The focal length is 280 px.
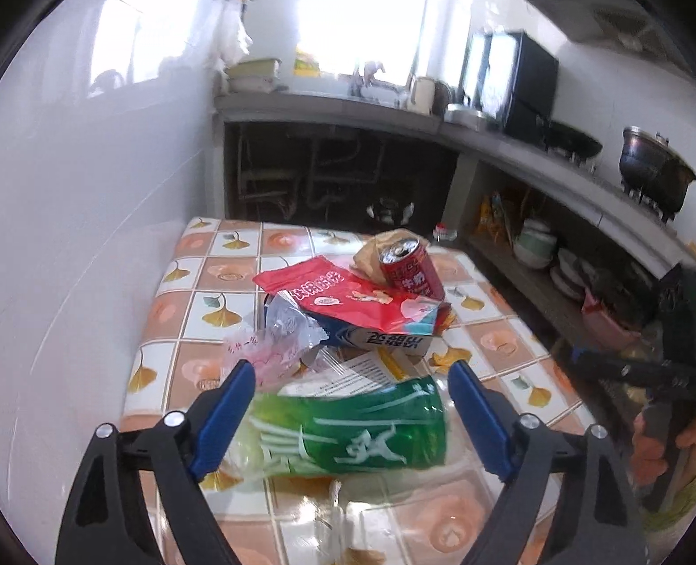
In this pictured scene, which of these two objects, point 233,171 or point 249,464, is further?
point 233,171

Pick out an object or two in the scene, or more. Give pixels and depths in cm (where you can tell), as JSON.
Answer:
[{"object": "red can", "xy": [411, 270], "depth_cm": 32.3}, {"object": "green plastic bottle", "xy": [353, 435], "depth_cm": 14.1}, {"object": "crumpled clear bag", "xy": [282, 341]}, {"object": "desk", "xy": [496, 337], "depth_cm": 35.9}, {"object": "crumpled brown wrapper", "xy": [375, 252], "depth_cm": 36.4}, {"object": "red snack packet", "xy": [348, 296], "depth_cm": 31.2}]

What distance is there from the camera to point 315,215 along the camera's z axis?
1.440 metres

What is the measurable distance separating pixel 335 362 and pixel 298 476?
120mm

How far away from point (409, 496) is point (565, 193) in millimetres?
792

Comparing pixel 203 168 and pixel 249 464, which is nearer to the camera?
pixel 249 464

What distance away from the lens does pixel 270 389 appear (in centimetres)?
22.1

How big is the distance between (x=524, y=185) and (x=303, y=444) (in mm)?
1298

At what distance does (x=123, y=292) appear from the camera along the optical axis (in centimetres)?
24.9

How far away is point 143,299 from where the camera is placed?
0.309 m

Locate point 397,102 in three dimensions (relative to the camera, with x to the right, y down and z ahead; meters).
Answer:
(0.277, -1.022, 1.293)

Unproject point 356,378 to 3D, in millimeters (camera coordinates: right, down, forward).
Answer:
(7, 87, 237)

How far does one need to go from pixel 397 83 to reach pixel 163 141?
4.973 ft

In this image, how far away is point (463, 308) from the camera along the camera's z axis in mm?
403

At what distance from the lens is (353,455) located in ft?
0.454

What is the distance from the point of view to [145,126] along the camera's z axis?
10.31 inches

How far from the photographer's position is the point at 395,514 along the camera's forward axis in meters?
0.160

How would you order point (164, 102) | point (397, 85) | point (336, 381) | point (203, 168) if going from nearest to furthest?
point (336, 381) → point (164, 102) → point (203, 168) → point (397, 85)
